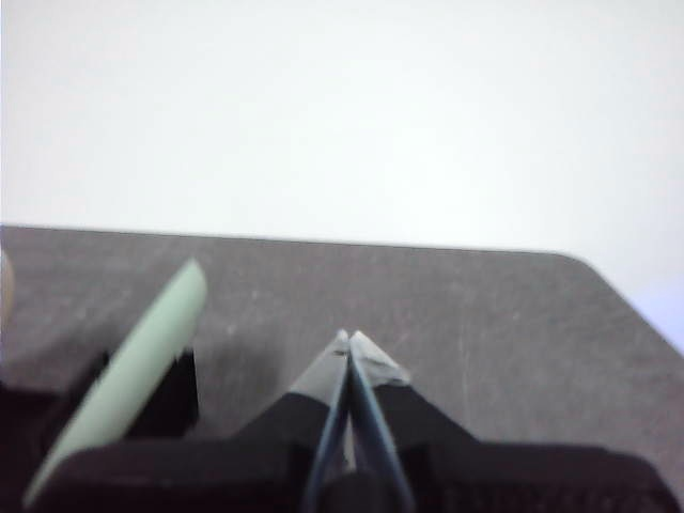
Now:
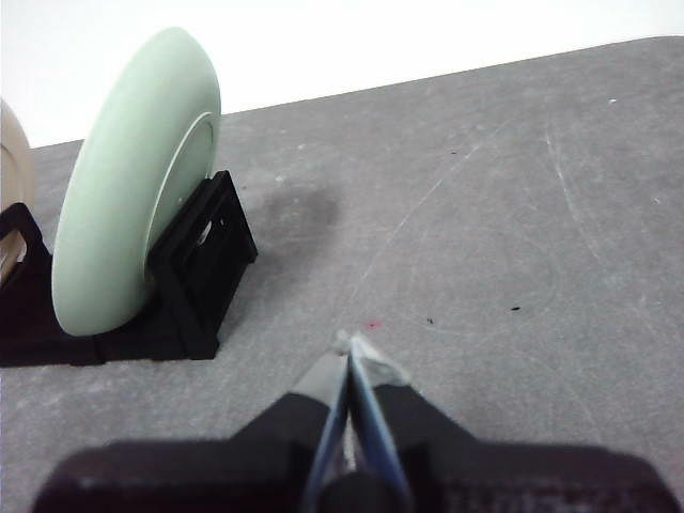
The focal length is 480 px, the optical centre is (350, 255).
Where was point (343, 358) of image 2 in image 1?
on the gripper
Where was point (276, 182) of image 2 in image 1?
[227, 333]
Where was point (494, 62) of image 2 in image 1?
[431, 244]
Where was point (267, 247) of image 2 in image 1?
[209, 414]
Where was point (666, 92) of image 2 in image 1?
[557, 318]
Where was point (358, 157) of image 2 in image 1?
[304, 322]
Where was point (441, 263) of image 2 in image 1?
hidden
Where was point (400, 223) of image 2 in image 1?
hidden
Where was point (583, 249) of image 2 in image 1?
hidden
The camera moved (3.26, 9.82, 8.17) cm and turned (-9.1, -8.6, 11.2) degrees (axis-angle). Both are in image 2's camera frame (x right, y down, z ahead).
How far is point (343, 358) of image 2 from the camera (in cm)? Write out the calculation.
Match in image 1: it moves with the camera, so can't triangulate
Depth ≈ 11.3 cm
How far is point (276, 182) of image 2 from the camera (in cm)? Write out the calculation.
Match in image 1: (227, 333)
Lens distortion: small
Without the rotation = (227, 333) rotated by (9.1, 8.6, -11.2) degrees = (312, 270)
Parallax in y = 270 − 182 = 88 px
Pixels from centre = 270 − 255 = 15 px
Depth = (focal length × move down − pixels from centre × move ahead) / parallax = (480 × 9.82 − 15 × 8.17) / 88 = (4713.6 − 122.55) / 88 = 4591.05 / 88 = 52.2 cm
